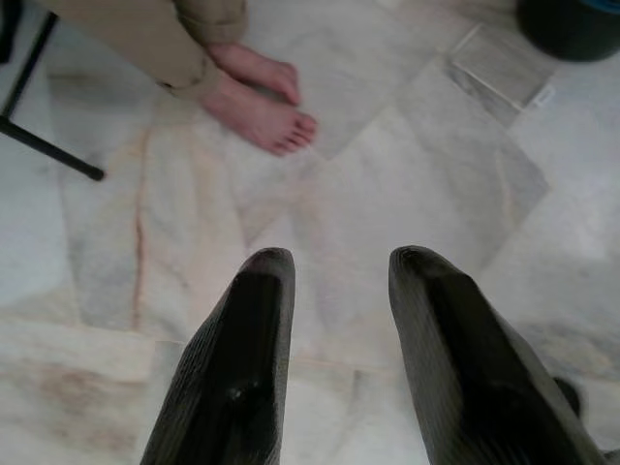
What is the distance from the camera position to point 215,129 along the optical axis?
76.5cm

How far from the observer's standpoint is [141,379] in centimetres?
67.0

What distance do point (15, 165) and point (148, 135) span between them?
28.6 centimetres

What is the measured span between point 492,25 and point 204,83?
0.587 metres

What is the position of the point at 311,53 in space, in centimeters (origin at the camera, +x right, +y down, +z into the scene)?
(-0.5, -36.1, 79.7)

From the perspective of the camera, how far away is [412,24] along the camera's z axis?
805 millimetres

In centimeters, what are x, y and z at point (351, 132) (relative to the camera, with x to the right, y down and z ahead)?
(7.0, -18.8, 74.5)

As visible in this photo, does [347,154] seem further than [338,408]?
Yes

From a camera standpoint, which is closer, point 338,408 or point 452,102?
point 338,408

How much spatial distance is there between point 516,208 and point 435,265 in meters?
0.703

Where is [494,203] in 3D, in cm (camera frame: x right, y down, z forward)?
(32.2, -4.9, 70.1)

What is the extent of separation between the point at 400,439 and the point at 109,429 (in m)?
0.482

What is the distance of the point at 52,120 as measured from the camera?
0.823 meters

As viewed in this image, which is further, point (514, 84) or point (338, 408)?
point (514, 84)

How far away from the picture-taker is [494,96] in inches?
29.49

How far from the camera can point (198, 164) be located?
751mm

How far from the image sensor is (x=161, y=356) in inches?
26.64

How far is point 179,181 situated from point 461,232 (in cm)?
52.7

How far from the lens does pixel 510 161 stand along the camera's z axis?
2.348ft

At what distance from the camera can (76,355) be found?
68.5 cm

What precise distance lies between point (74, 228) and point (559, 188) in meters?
0.897
